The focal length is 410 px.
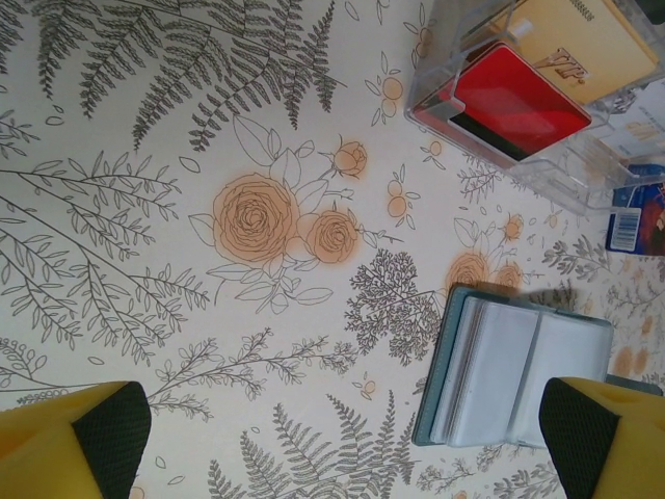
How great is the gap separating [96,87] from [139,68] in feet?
0.06

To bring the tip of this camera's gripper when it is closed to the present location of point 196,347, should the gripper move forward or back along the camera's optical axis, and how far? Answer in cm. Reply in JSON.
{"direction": "forward", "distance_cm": 8.0}

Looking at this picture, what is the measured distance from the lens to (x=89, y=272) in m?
0.15

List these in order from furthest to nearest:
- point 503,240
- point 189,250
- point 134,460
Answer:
point 503,240 > point 189,250 > point 134,460

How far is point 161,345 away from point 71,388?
3.4cm

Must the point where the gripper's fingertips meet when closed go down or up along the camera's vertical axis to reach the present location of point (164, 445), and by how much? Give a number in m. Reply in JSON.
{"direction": "down", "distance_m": 0.050}

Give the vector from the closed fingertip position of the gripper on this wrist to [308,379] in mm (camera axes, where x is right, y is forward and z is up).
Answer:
(-16, 112, -32)

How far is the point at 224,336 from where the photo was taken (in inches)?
7.09

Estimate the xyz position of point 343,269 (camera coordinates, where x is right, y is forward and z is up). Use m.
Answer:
(0.004, 0.208, -0.010)

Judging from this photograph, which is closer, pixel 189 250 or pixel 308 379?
pixel 189 250

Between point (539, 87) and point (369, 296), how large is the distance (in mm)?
134

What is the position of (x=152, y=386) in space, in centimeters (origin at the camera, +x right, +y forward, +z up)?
(-7.6, 16.7, -5.6)

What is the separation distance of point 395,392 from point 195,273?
0.14 meters

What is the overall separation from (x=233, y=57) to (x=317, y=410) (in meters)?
0.17

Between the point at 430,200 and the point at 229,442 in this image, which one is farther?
the point at 430,200

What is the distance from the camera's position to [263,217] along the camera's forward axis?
0.18 metres

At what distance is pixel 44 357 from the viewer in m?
0.14

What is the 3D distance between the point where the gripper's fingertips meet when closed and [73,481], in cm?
5.3

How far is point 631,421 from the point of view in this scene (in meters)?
0.07

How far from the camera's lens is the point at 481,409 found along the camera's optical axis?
0.27 m

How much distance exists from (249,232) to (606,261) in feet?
1.07

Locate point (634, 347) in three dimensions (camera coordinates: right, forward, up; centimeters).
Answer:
(30.3, 40.6, -9.9)

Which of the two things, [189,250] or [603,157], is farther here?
[603,157]

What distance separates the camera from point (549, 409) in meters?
0.09

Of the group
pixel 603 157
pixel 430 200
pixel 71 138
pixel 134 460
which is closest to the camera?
pixel 134 460

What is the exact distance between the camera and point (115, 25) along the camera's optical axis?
0.469ft

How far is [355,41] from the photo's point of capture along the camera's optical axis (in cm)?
19.4
